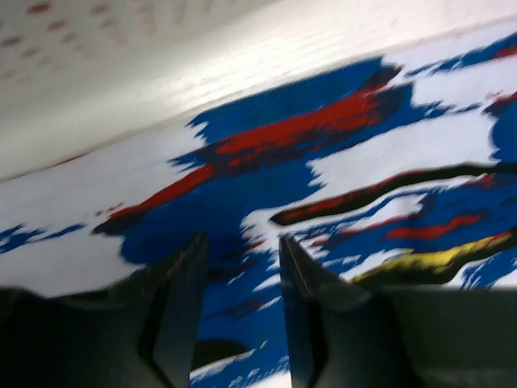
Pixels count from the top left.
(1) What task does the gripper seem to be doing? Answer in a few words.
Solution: Unclear, perhaps handling patterned fabric
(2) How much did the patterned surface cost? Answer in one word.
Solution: Unknown
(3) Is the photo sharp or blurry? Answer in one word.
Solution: Blurry
